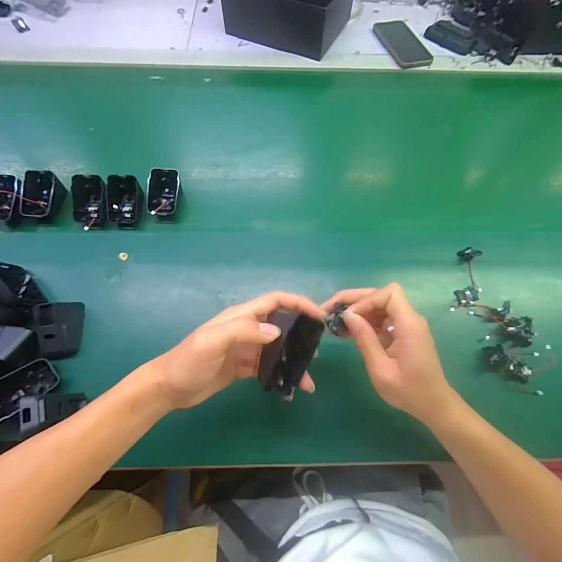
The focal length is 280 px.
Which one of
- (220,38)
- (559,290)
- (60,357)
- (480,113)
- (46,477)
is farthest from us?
(480,113)

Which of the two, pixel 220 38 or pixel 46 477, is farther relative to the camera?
pixel 220 38

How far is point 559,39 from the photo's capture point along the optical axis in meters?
0.58

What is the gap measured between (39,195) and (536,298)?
73.0 cm

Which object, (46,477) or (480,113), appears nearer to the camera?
(46,477)

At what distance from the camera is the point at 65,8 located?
2.089 feet

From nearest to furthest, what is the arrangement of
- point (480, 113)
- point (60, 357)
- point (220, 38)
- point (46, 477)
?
point (46, 477)
point (60, 357)
point (220, 38)
point (480, 113)

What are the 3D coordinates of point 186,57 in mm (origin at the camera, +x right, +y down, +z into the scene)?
(-198, -471, 589)

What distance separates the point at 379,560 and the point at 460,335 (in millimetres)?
292

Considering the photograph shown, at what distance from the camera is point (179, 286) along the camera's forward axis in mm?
387

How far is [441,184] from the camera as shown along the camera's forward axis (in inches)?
32.51

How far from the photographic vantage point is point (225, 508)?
1.351 ft

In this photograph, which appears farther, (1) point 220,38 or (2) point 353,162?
(2) point 353,162

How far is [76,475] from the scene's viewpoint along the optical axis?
0.19 metres

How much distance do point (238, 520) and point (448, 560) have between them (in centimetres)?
27.5

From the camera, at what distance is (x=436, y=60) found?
601mm

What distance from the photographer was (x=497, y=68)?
0.60 m

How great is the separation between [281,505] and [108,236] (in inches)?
18.75

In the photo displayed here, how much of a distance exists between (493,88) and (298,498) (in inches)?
36.63

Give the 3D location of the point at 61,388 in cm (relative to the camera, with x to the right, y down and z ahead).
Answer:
(-25.5, 12.5, 32.5)

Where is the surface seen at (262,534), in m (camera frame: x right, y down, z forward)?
(-0.026, 0.355, 0.391)

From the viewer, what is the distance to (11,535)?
16.7cm

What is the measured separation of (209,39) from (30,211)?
517mm
